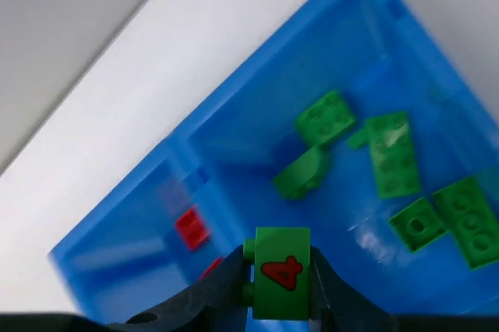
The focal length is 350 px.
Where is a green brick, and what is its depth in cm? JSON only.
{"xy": [460, 203], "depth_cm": 25.2}
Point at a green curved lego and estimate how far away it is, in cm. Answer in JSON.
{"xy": [306, 172], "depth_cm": 27.7}
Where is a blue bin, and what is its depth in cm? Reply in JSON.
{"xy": [125, 259], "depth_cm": 32.1}
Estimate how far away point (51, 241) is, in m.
0.434
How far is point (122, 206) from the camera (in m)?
0.253
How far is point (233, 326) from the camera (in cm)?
10.1
